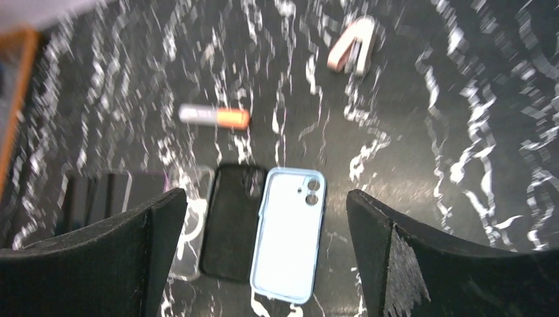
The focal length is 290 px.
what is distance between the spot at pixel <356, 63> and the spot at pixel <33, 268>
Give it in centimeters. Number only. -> 36.7
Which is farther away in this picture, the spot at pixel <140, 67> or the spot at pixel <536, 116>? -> spot at pixel <140, 67>
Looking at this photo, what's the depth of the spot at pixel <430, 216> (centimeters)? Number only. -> 30.5
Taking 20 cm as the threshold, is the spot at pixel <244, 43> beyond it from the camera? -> Yep
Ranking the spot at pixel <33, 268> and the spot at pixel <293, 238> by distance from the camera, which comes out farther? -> spot at pixel <293, 238>
